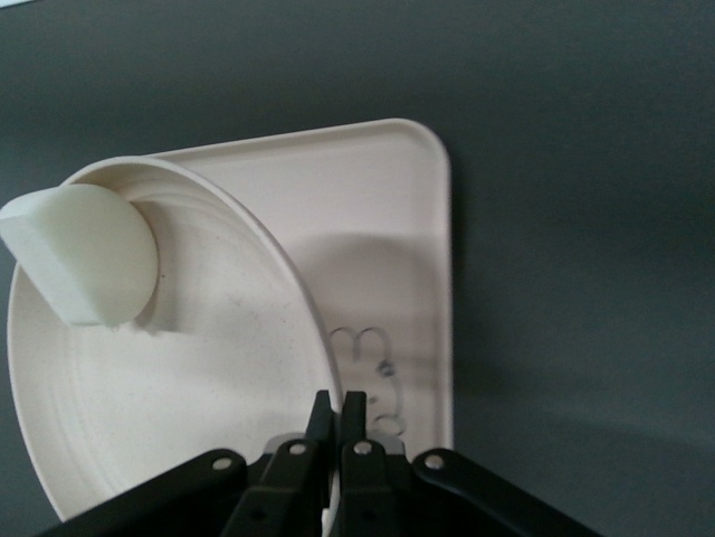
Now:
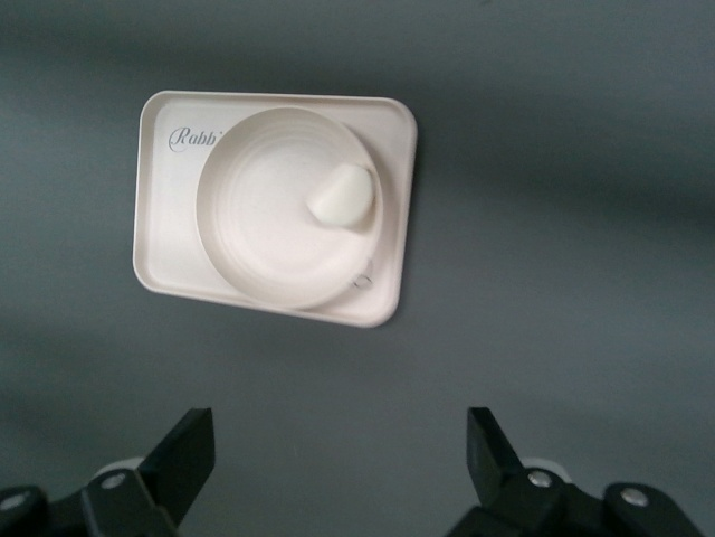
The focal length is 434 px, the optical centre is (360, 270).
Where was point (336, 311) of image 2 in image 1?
hidden
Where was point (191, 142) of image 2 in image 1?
hidden
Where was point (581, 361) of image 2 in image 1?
out of view
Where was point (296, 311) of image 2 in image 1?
hidden
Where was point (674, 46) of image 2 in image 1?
out of view
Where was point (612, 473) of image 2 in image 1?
out of view
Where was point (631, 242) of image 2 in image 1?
out of view
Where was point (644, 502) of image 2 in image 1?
on the gripper
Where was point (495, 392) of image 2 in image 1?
out of view
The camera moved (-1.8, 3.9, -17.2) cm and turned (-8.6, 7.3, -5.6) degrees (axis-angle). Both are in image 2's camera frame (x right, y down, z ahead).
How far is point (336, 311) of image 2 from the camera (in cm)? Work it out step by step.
Same point in image 1: hidden, so can't triangulate
Estimated depth ~ 44.8 cm
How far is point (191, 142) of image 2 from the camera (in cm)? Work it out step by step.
Same point in image 1: hidden, so can't triangulate
Estimated depth ~ 47.6 cm
